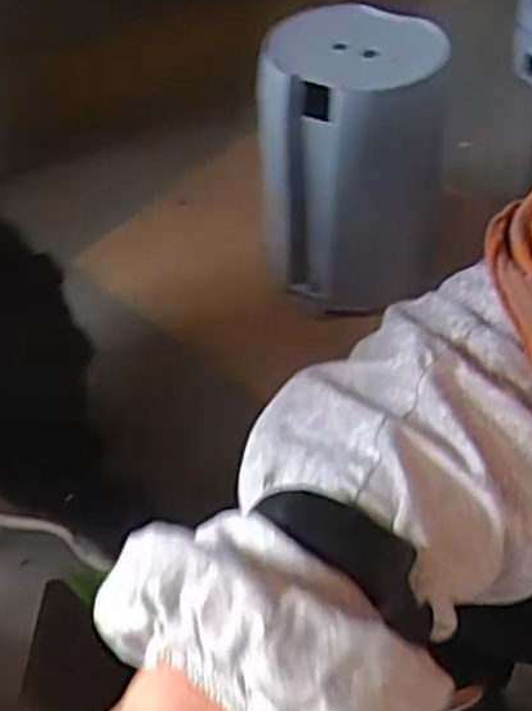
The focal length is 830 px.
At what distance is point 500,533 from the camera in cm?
30.0

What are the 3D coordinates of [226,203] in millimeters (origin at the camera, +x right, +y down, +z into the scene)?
(-63, -243, 1349)

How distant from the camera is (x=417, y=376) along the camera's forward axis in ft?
1.01

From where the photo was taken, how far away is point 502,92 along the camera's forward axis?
4.726ft

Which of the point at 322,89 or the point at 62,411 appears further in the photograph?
the point at 322,89

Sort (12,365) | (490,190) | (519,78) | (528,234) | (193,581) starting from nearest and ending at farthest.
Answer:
1. (193,581)
2. (528,234)
3. (12,365)
4. (490,190)
5. (519,78)

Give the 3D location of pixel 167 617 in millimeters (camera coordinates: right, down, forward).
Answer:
(-29, 77, 244)

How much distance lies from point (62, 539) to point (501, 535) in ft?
2.53

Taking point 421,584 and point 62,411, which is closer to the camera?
point 421,584

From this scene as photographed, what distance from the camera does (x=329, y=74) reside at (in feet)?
3.28

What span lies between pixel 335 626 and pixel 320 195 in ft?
3.00

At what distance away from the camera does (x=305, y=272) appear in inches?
46.31

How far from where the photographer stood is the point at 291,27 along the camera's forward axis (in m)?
1.03

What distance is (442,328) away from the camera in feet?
1.09

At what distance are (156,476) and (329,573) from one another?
0.58 meters

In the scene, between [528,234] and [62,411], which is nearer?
[528,234]

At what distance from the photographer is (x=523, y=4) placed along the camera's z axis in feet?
4.35

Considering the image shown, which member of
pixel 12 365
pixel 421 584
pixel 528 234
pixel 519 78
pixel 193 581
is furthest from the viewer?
pixel 519 78

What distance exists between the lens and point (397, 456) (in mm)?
290

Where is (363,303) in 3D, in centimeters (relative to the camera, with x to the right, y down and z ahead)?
(14.1, -7.5, 120.3)

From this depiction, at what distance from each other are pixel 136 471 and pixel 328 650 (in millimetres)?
610

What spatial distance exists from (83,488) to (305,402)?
0.54 metres

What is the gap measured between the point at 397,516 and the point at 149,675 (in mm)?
97
